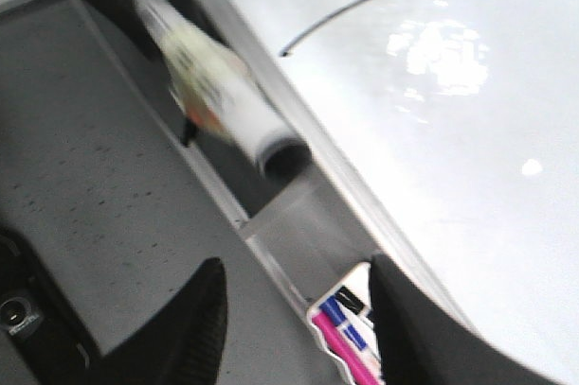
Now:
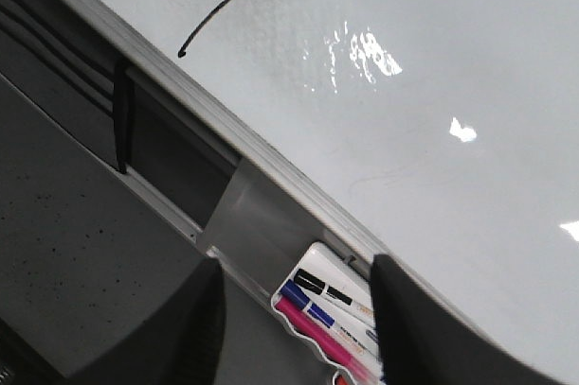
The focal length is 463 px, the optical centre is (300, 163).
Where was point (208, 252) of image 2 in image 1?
[249, 241]
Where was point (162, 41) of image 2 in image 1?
[269, 37]
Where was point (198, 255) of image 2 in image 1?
[233, 238]
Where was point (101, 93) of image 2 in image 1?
hidden
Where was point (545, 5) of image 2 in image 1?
out of view
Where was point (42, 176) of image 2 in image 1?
[105, 129]
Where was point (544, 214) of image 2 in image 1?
out of view
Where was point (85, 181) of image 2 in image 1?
[144, 143]
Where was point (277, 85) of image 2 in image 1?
[375, 105]
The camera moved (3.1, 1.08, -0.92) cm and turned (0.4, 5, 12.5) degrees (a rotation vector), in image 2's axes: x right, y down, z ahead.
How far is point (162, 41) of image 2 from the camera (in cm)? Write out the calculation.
Match in image 1: (269, 37)
Lens distortion: small
Corrected for the turn = (269, 37) rotated by (-0.4, -5, -12.5) degrees = (202, 53)
Parallax in x = 202 - 162 = 40 px
Pixels from centre = 202 - 300 = -98 px
Depth = (focal length * move right - pixels from centre * move ahead) / parallax = (463 * 3.1 - (-98) * (-0.92)) / 40 = (1435.3 - 90.16) / 40 = 1345.14 / 40 = 33.6 cm
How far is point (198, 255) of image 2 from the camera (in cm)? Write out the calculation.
Match in image 1: (233, 238)
Lens distortion: small
Corrected for the turn = (233, 238) rotated by (-0.4, -5, -12.5) degrees = (210, 260)
Parallax in x = 210 - 198 = 12 px
Pixels from centre = 210 - 300 = -90 px
Depth = (focal length * move right - pixels from centre * move ahead) / parallax = (463 * 3.1 - (-90) * (-0.92)) / 12 = (1435.3 - 82.8) / 12 = 1352.5 / 12 = 112.7 cm
